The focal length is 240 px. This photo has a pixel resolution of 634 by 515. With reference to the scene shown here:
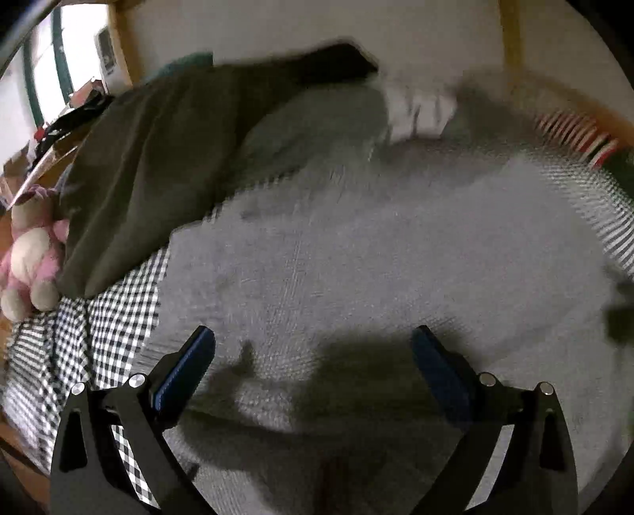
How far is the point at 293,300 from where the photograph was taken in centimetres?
16.6

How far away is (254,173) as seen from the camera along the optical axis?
334 mm

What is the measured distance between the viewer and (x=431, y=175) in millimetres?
266

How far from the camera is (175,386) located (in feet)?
0.231

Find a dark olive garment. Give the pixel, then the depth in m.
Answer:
(150, 159), 0.271 m

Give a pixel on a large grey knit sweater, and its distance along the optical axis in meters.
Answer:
[376, 257], 0.191 meters

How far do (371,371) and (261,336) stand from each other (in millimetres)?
73

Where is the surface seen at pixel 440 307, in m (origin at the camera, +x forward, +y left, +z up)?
(0.158, -0.092, -0.031)

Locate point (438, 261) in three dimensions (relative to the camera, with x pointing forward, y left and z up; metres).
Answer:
(0.182, -0.103, 0.003)

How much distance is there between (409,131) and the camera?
0.365 m

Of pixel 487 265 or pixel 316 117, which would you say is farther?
pixel 316 117

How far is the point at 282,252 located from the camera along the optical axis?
7.94 inches

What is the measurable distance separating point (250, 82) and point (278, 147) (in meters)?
0.148

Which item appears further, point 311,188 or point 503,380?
point 311,188

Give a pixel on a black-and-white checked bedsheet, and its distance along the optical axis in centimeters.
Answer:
[111, 309], 22.6 centimeters

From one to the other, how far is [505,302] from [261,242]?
0.213 meters

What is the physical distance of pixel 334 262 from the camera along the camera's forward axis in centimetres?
18.9

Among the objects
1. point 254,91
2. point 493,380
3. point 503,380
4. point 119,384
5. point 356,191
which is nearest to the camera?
point 493,380

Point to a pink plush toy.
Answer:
[27, 261]

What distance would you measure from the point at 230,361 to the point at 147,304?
155 mm

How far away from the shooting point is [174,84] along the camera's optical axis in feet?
0.972
